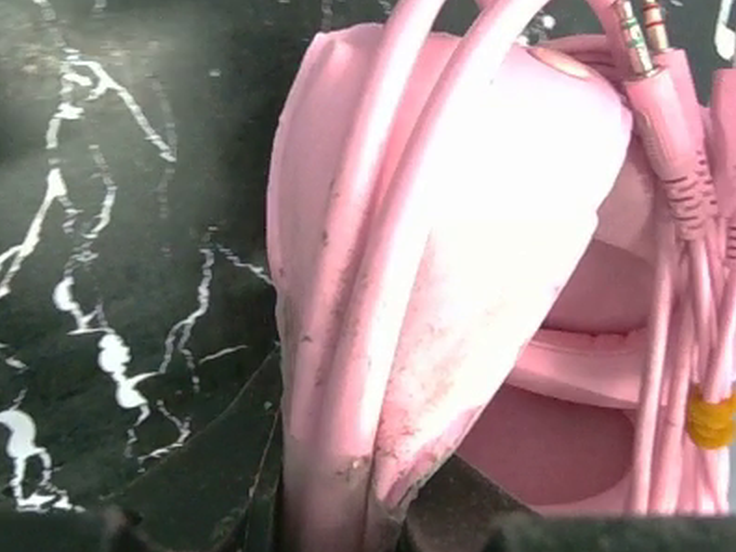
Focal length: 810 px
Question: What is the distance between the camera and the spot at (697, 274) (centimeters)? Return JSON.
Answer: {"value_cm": 17}

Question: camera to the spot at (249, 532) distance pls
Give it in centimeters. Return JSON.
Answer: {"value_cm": 7}

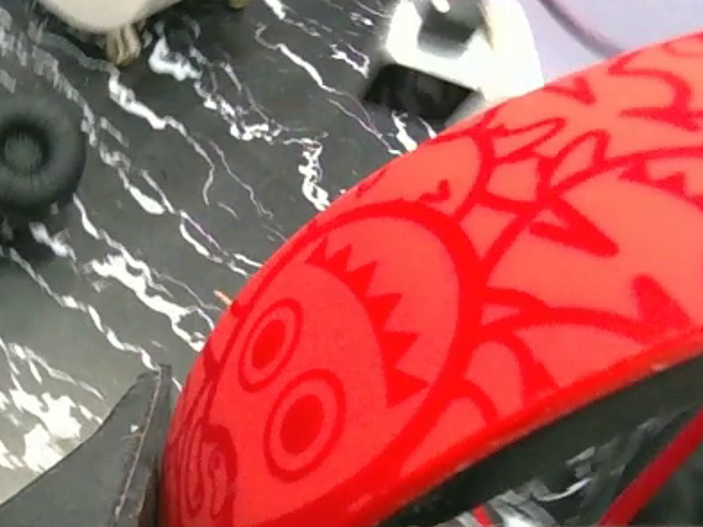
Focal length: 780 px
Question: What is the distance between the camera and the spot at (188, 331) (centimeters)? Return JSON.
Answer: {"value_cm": 46}

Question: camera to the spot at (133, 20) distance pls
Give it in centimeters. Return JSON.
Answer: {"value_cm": 49}

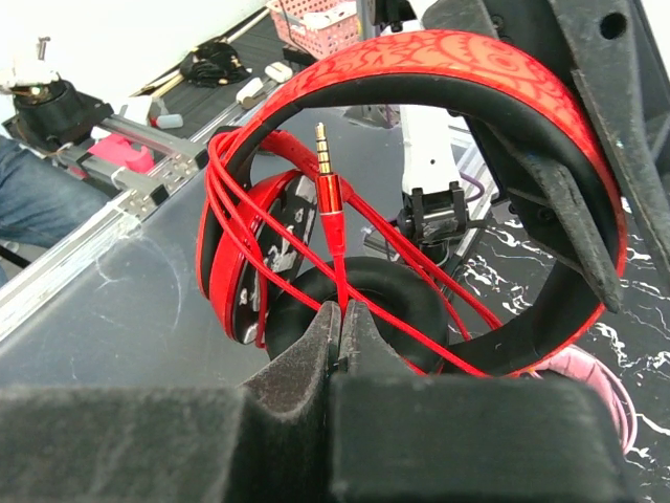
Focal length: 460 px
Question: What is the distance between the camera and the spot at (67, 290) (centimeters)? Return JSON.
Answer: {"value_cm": 72}

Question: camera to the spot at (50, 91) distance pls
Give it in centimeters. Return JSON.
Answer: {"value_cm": 89}

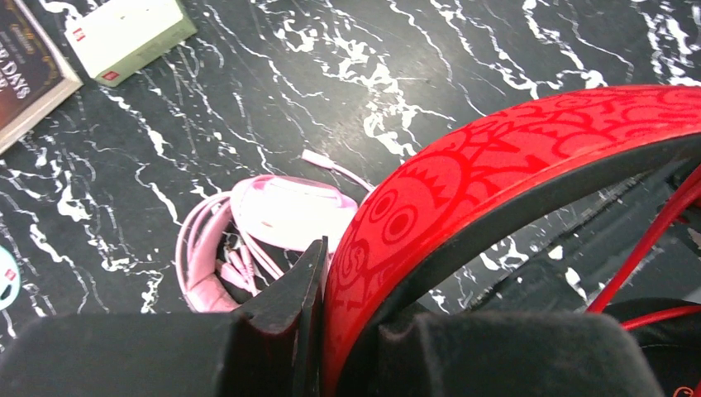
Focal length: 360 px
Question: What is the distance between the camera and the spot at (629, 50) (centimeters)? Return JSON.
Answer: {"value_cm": 35}

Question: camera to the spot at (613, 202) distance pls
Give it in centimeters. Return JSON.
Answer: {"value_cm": 36}

